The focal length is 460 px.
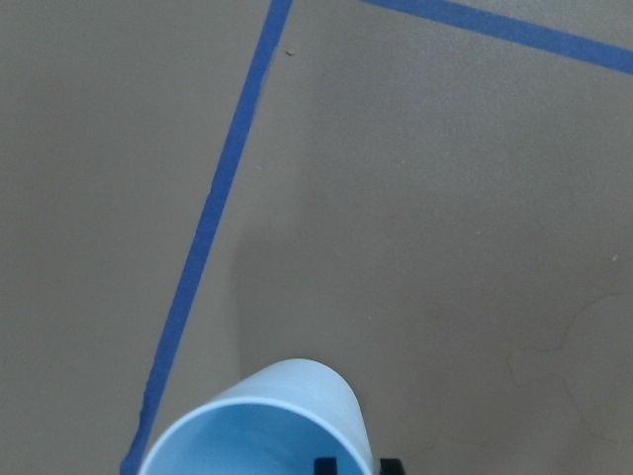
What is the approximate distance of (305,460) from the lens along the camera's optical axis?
8.49 inches

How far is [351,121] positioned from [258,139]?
0.05 metres

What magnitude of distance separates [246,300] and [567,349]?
0.15 m

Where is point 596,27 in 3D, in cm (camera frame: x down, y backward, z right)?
(-9.3, -20.3, 12.5)

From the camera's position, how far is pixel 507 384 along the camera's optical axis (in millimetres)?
208

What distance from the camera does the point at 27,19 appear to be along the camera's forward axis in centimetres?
23.6

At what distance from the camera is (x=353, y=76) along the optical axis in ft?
0.71

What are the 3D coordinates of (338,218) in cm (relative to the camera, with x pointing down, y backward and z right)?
(-0.8, -21.7, 1.0)

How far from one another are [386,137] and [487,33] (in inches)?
2.57

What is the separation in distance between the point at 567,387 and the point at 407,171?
0.397ft

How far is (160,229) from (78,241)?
0.146ft

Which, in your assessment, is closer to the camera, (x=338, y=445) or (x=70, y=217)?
(x=338, y=445)

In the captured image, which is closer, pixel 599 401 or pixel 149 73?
pixel 599 401

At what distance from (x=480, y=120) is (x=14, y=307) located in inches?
9.89

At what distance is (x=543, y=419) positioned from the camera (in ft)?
0.68

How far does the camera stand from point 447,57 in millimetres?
211

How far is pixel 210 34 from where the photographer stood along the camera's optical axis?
0.736ft

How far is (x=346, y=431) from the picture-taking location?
161mm

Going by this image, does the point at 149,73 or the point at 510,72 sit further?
the point at 149,73

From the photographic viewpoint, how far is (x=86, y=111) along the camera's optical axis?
0.762 feet

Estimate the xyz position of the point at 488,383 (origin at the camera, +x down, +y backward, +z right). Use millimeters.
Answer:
(68, -209, 79)
